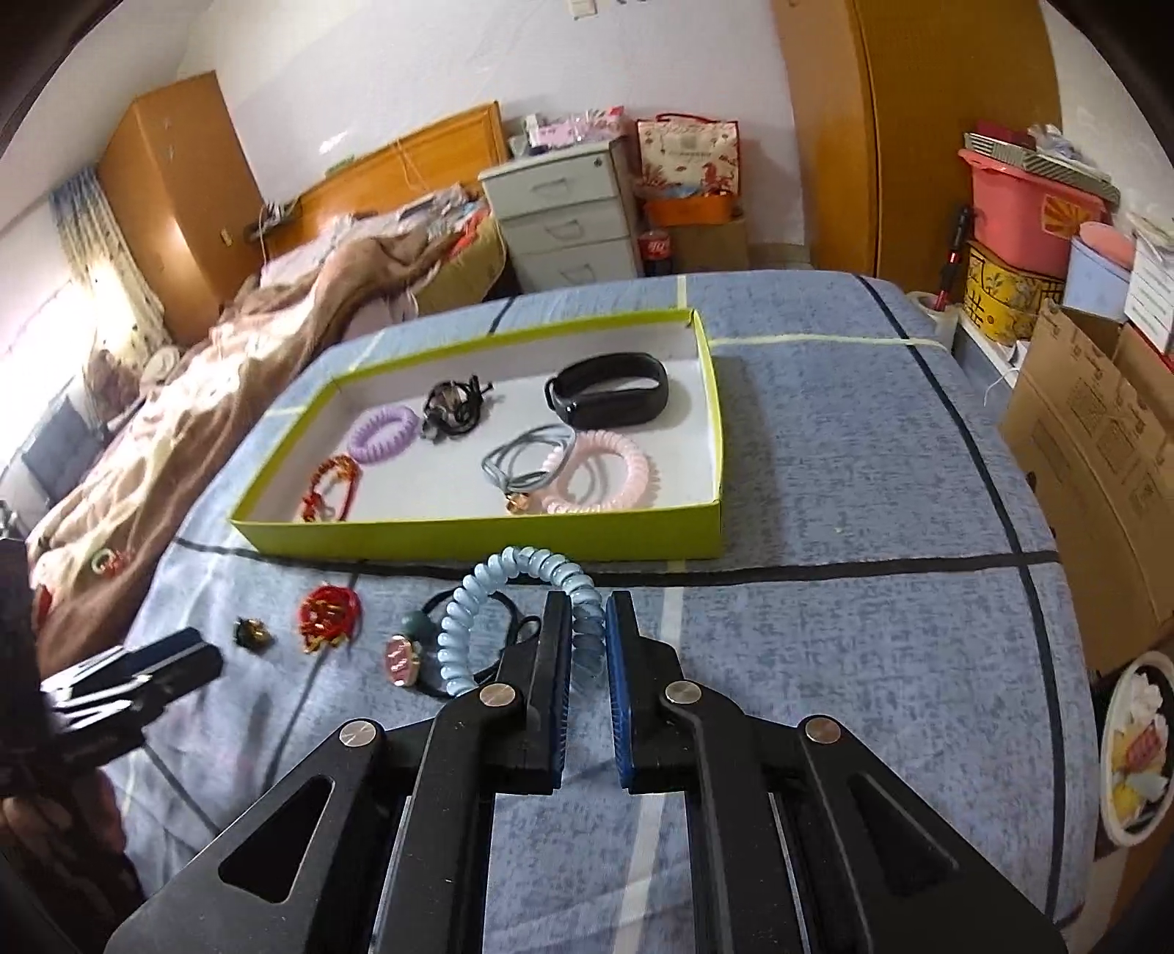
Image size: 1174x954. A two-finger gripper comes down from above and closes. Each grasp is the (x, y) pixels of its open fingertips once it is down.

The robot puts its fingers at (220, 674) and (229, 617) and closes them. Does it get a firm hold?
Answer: No

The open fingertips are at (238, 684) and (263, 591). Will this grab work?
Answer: Yes

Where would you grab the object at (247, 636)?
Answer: [[244, 665], [257, 610]]

